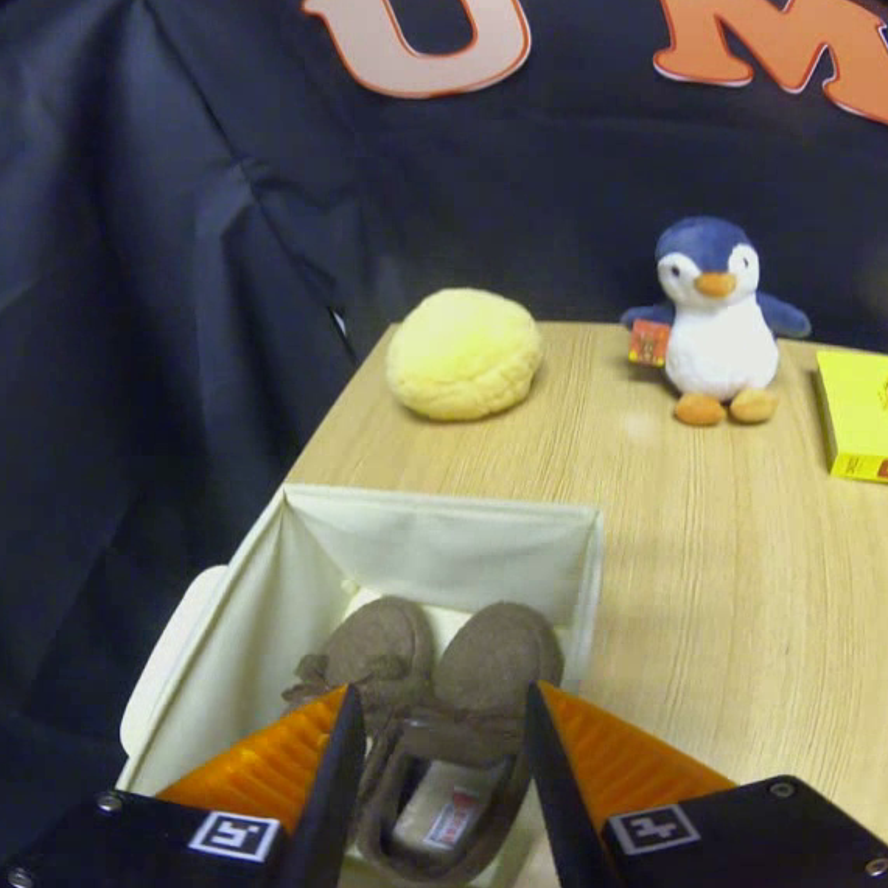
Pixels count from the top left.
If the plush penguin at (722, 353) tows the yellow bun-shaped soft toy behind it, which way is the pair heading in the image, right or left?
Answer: right
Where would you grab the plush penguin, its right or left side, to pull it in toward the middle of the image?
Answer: left
